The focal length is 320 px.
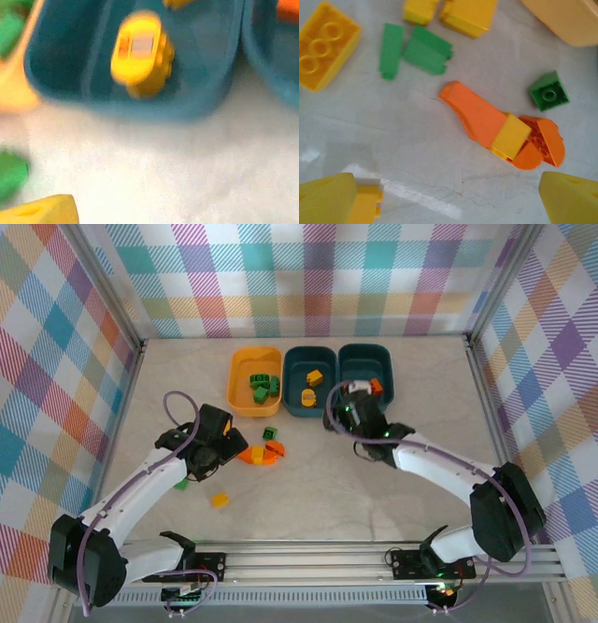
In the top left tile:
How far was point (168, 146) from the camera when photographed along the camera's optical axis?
0.255m

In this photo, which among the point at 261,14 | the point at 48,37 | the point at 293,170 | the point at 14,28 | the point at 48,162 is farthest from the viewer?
the point at 14,28

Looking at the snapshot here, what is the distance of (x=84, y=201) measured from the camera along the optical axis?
0.265 m

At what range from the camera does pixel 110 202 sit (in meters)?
0.256

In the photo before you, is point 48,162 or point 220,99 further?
point 48,162

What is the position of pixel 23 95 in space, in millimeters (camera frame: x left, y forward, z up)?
(109, 288, 15)

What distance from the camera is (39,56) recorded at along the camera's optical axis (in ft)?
0.845

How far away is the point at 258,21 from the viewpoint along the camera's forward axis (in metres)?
0.224

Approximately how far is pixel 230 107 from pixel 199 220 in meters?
0.088

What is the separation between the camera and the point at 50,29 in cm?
26.8

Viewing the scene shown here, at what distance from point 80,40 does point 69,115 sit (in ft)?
0.233

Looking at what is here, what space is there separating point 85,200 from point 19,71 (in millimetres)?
115

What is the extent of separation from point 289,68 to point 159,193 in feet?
0.465

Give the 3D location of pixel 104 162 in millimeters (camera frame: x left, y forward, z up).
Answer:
(37, 270, -42)

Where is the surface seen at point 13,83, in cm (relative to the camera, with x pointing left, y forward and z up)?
(10.9, 26.6, 2.3)

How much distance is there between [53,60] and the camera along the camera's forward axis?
0.270 m

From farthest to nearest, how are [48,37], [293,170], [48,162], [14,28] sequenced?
[14,28] > [48,162] > [48,37] > [293,170]

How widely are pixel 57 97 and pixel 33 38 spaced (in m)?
0.063

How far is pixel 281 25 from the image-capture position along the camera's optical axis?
0.253 metres

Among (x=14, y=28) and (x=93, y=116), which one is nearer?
(x=93, y=116)

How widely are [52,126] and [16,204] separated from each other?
0.232ft

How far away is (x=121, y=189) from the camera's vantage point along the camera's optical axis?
0.842ft
